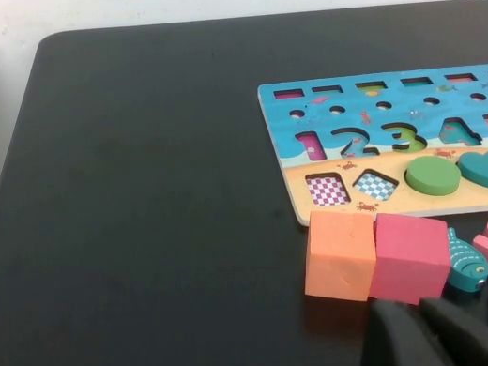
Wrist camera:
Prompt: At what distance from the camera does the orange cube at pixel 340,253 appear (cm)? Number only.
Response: 32.6

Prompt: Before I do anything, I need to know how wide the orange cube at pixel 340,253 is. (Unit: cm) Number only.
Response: 3.8

